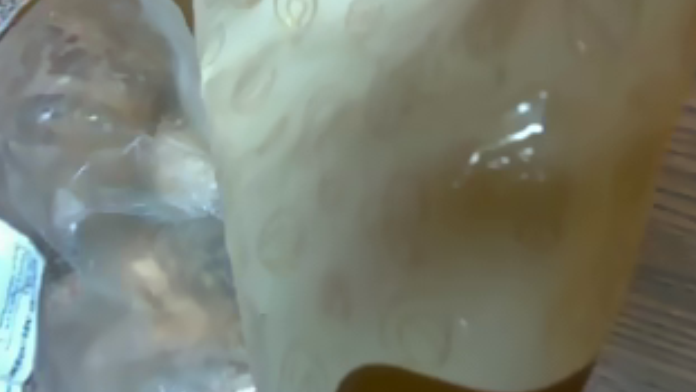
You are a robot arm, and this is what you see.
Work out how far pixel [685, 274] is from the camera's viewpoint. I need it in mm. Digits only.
241
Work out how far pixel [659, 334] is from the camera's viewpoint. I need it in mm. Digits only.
247
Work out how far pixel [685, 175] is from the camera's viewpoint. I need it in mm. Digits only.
240
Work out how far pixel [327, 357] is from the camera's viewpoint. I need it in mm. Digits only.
76
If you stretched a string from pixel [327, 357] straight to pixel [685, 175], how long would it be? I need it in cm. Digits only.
20.4
